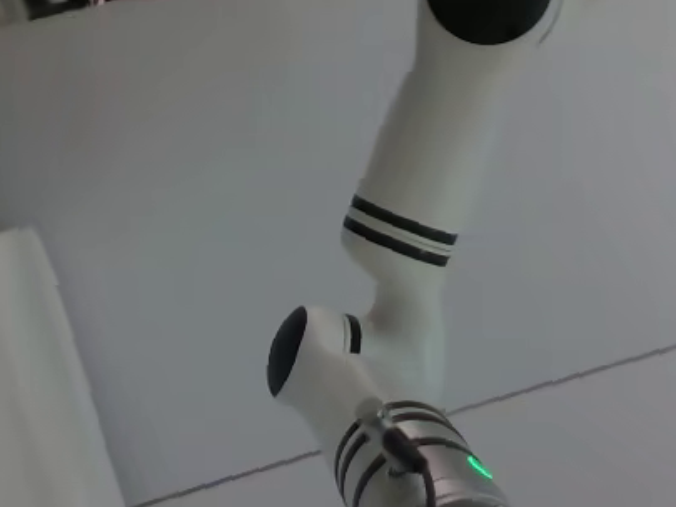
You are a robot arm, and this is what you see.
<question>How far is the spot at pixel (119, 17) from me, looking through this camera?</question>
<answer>76.3 cm</answer>
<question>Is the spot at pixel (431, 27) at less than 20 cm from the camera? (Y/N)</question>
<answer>N</answer>
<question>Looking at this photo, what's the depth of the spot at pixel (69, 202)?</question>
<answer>77.3 cm</answer>
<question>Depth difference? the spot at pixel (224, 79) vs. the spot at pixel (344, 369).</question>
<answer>28.5 cm</answer>
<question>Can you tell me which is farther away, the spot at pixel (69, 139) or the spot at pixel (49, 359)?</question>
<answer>The spot at pixel (69, 139)</answer>
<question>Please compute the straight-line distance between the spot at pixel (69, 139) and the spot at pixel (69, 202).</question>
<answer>4.8 cm</answer>
